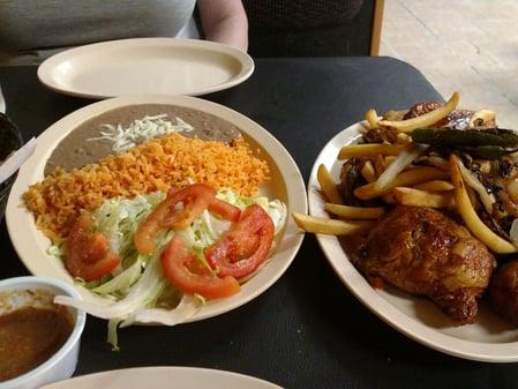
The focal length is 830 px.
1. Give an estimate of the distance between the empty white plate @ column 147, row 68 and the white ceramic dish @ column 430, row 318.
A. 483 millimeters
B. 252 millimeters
A
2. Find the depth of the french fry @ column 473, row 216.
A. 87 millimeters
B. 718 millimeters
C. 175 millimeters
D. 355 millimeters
B
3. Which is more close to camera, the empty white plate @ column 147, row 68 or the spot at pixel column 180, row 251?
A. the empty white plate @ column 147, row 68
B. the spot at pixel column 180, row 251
B
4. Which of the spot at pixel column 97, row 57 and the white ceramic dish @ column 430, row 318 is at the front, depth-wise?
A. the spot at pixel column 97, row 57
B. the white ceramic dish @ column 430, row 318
B
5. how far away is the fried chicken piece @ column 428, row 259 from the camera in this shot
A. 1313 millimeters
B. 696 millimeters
B
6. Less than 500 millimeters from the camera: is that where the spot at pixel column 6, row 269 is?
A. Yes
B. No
B
